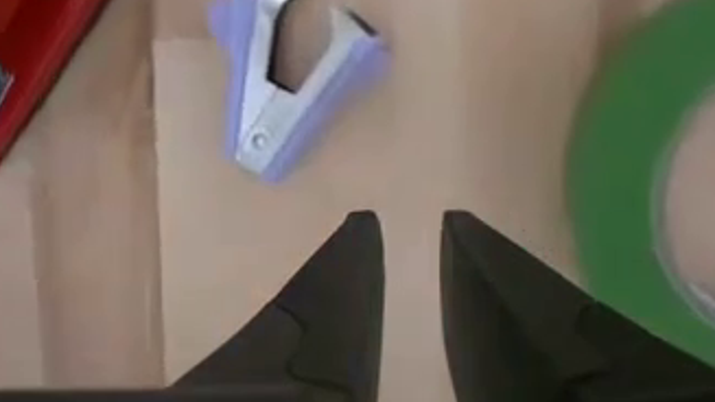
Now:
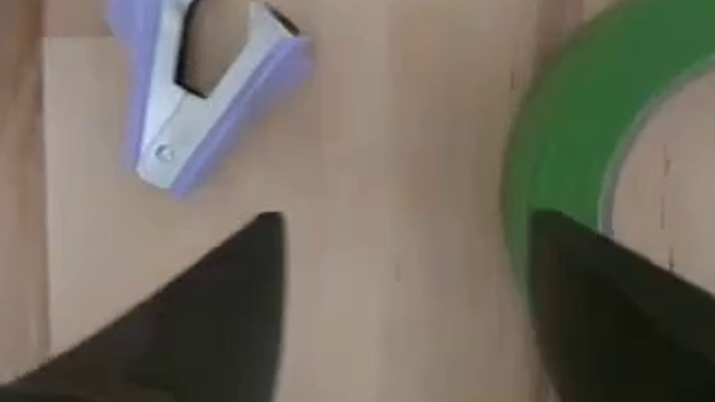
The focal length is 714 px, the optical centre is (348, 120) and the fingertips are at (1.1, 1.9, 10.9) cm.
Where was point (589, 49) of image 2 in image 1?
[645, 43]
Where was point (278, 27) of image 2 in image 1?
[358, 30]
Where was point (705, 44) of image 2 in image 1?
out of view
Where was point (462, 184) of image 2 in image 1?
[528, 171]
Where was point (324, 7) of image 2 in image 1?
[400, 7]
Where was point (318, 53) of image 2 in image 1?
[395, 50]
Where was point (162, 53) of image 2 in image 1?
[256, 53]
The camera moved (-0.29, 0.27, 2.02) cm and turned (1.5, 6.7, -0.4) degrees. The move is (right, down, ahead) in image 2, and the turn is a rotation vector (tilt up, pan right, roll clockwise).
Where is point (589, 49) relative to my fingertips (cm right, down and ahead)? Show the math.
In image 1: (645, 43)
Lens distortion: small
With the camera's turn undone = (645, 43) rotated by (-1.5, -6.7, 0.4) degrees = (551, 66)
Parallax in x = 551 - 589 = -38 px
Pixels from centre = 551 - 348 = 203 px
Depth = (focal length * move right - pixels from centre * move ahead) / parallax = (714 * (-0.29) - 203 * 2.02) / (-38) = (-207.06 - 410.06) / (-38) = -617.12 / (-38) = 16.2 cm
Right of the camera = (x - centre x) * depth / focal length = (589 - 348) * 16.2 / 714 = 5.5 cm
Down from the camera = (y - centre y) * depth / focal length = (49 - 120) * 16.2 / 714 = -1.6 cm
Offset = (right, down, depth) - fingertips = (5.5, -1.6, 16.2) - (1.1, 1.9, 10.9) = (4.4, -3.5, 5.3) cm
Between the fingers? no
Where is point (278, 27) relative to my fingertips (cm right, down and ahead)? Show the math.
In image 1: (358, 30)
Lens distortion: small
With the camera's turn undone = (358, 30) rotated by (-1.5, -6.7, 0.4) degrees = (275, 48)
Parallax in y = 48 - 27 = 21 px
Pixels from centre = 48 - 120 = -72 px
Depth = (focal length * move down - pixels from centre * move ahead) / parallax = (714 * 0.27 - (-72) * 2.02) / 21 = (192.78 - (-145.44)) / 21 = 338.22 / 21 = 16.1 cm
Right of the camera = (x - centre x) * depth / focal length = (278 - 348) * 16.1 / 714 = -1.6 cm
Down from the camera = (y - centre y) * depth / focal length = (27 - 120) * 16.1 / 714 = -2.1 cm
Offset = (right, down, depth) - fingertips = (-1.6, -2.1, 16.1) - (1.1, 1.9, 10.9) = (-2.7, -4.0, 5.2) cm
Between the fingers? no
